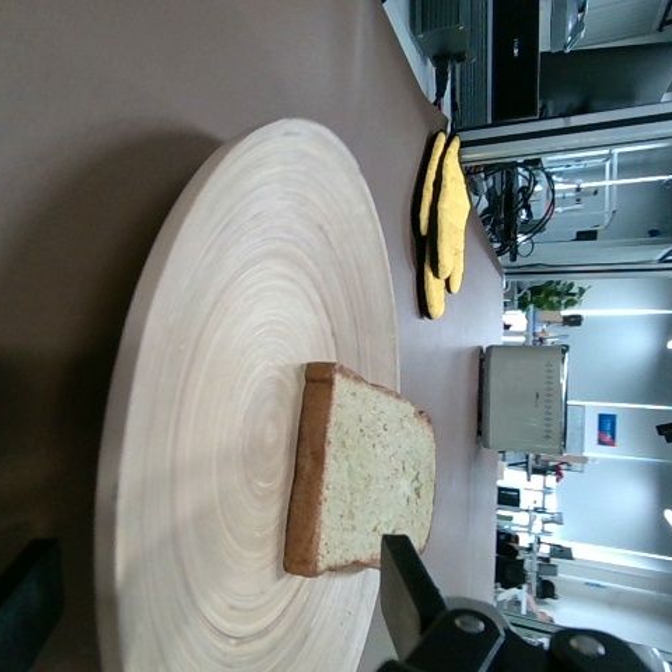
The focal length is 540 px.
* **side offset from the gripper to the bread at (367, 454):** 3.0 in right.
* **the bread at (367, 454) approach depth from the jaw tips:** 6.3 in.
